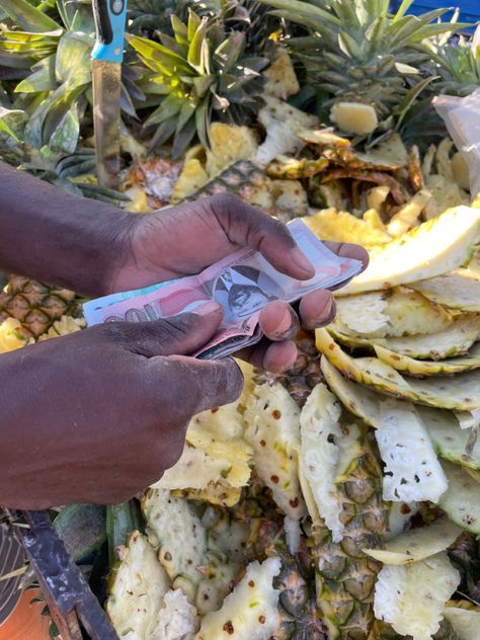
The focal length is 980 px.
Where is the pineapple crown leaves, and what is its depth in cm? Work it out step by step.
Pixel: (198, 79)
Endpoints: (172, 154), (221, 22)
Apparent size = √((221 − 172)² + (154 − 22)²) = 141 px
True size ≈ 10.3 cm
Depth = focal length × true size / apparent size = 980 × 10.3 / 141 = 71.6 cm
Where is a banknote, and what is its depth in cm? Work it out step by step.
Pixel: (229, 291)
Endpoints: (87, 323), (361, 262)
Apparent size = √((361 − 87)² + (323 − 262)²) = 281 px
True size ≈ 15.0 cm
Depth = focal length × true size / apparent size = 980 × 15.0 / 281 = 52.3 cm
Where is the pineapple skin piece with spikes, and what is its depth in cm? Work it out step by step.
Pixel: (275, 445)
Endpoints: (264, 384), (292, 518)
Apparent size = √((292 − 264)² + (518 − 384)²) = 137 px
True size ≈ 8.1 cm
Depth = focal length × true size / apparent size = 980 × 8.1 / 137 = 57.9 cm
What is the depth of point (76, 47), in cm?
67.5
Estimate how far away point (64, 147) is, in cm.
67.1
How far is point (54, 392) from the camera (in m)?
0.43
